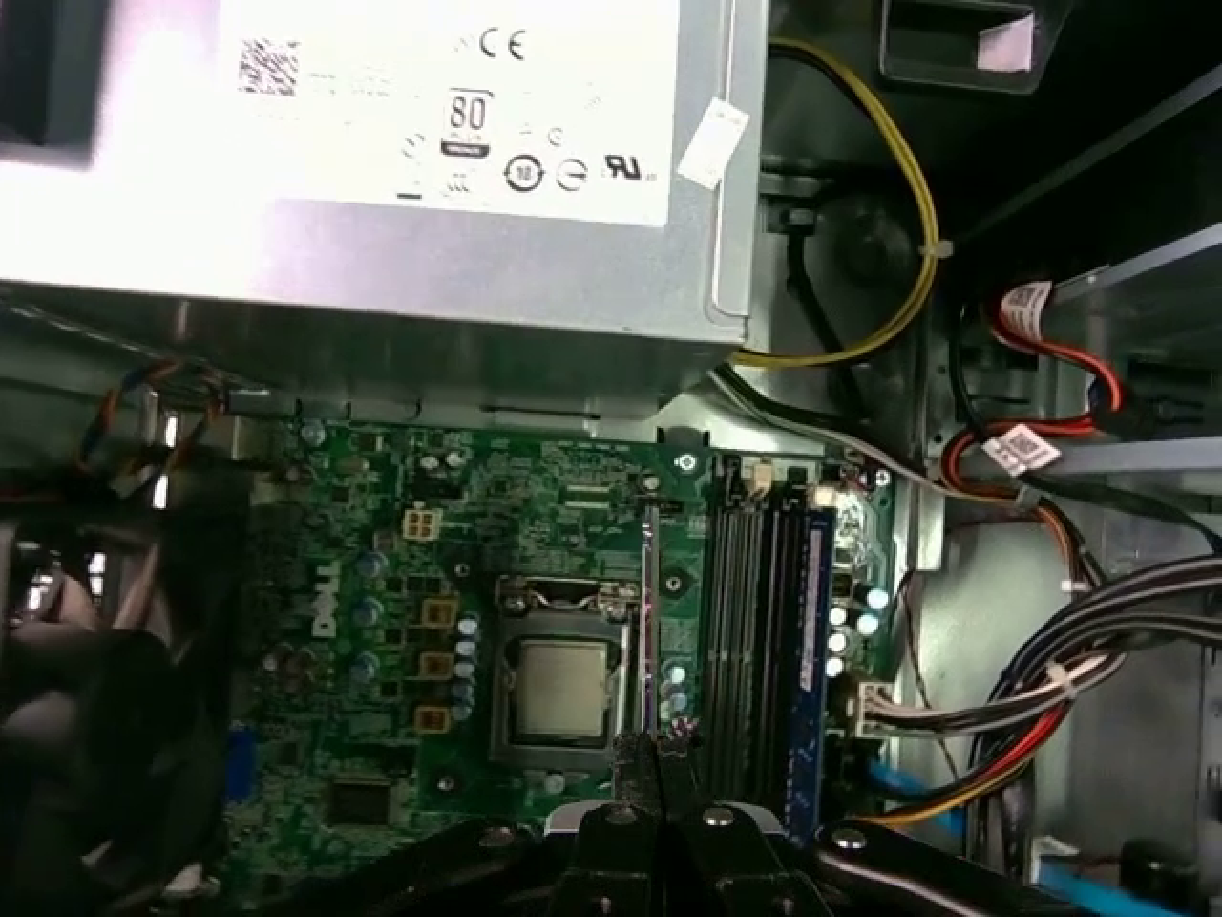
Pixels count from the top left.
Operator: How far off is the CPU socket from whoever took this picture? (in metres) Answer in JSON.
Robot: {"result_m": 0.263}
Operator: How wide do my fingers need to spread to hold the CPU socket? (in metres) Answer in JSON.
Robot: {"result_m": 0.044}
